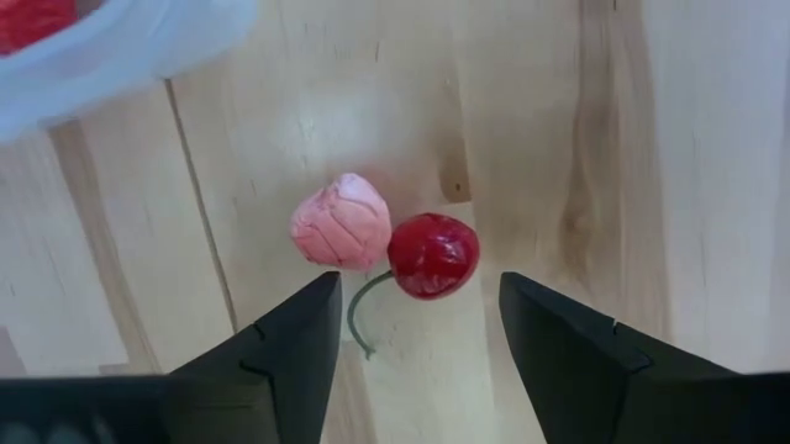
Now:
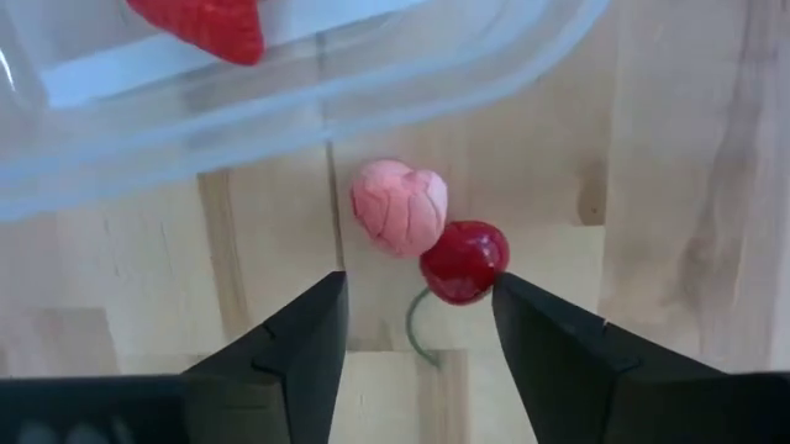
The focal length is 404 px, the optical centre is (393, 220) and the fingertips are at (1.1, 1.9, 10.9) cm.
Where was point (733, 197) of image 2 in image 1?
[602, 156]
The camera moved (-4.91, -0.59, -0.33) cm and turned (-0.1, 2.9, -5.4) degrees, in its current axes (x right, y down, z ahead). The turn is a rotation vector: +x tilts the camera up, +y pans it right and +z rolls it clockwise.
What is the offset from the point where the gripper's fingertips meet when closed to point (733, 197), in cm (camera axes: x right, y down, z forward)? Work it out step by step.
Same point in image 1: (602, 156)
Lens distortion: small
With the camera's turn undone = (602, 156) rotated by (0.1, -2.9, 5.4) degrees = (582, 175)
Shift in x = 582 - 733 = -151 px
Pixels from centre = 582 - 393 = 189 px
Depth = (focal length * move right - pixels from centre * move ahead) / shift = (404 * (-4.91) - 189 * (-0.33)) / (-151) = (-1983.64 - (-62.37)) / (-151) = -1921.27 / (-151) = 12.7 cm
Right of the camera: about 10.9 cm
Down from the camera: about -0.7 cm
From the fingertips = (right, down, depth) - fingertips = (10.9, -0.7, 12.7) - (1.1, 1.9, 10.9) = (9.8, -2.6, 1.8) cm
If I closed now, would that point be between the fingertips? no
